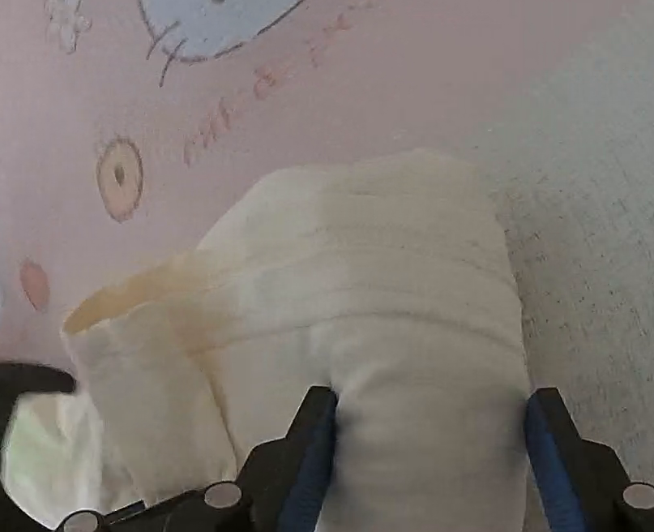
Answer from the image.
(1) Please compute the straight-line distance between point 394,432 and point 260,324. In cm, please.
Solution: They're about 4.5 cm apart.
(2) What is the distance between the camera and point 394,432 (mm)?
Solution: It's roughly 106 mm from the lens.
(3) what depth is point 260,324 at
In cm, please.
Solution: Roughly 13.0 cm.
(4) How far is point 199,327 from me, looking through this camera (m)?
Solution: Around 0.138 m.
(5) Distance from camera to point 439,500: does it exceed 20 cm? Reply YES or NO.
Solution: NO
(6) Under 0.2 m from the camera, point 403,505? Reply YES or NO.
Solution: YES
